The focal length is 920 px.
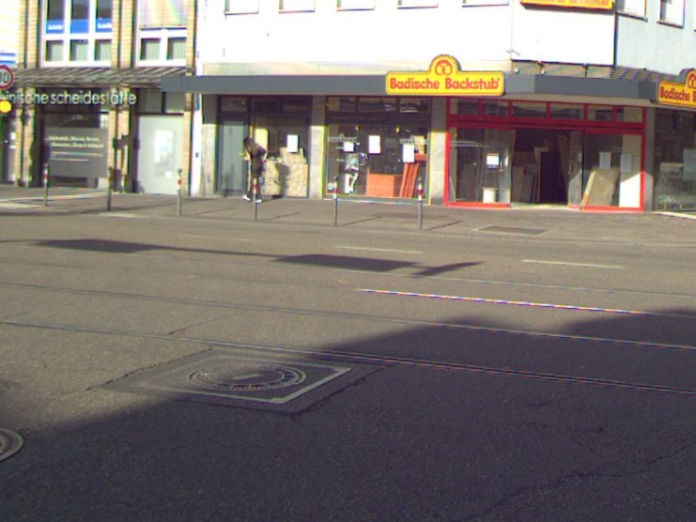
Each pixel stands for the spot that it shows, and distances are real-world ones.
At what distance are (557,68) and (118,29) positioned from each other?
13.9 metres

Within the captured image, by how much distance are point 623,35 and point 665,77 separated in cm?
220

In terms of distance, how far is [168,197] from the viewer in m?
21.2

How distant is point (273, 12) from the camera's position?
2490 centimetres

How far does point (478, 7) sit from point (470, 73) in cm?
248

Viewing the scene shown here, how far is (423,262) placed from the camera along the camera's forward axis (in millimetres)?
11194

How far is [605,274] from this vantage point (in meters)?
10.7

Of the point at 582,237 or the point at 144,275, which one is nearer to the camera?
the point at 144,275

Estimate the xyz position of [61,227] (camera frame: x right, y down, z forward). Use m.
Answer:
(-4.13, -0.50, 14.02)

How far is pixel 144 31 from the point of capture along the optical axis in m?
27.9

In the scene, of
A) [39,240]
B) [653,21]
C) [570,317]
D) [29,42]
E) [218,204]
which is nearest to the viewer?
[570,317]

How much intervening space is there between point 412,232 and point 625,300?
7075 mm

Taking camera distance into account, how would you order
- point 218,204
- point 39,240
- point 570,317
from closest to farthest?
1. point 570,317
2. point 39,240
3. point 218,204

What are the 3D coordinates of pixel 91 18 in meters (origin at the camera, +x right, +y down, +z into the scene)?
(-7.70, -7.06, 28.31)

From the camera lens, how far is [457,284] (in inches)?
381

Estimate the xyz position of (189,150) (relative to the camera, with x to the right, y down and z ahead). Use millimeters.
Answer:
(-4423, -3019, 26637)

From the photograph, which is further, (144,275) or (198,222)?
(198,222)

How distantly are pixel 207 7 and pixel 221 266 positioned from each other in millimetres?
17049

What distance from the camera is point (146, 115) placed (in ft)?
91.5

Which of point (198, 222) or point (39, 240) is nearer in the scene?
point (39, 240)

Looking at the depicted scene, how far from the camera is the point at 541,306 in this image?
837 centimetres

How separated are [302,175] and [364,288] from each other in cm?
1610

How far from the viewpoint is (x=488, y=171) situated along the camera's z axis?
26850mm
